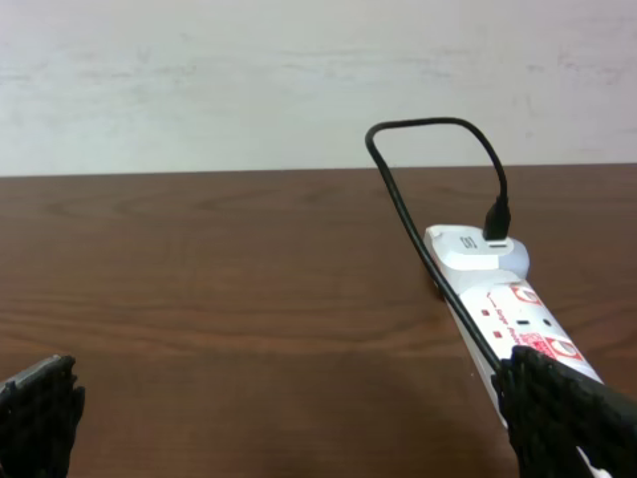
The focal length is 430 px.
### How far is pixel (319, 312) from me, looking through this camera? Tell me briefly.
Close to 14.1 in.

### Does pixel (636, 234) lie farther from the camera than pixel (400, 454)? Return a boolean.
True

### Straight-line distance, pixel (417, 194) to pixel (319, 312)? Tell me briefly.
I get 9.8 in.

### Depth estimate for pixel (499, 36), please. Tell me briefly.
It's roughly 21.3 in from the lens.

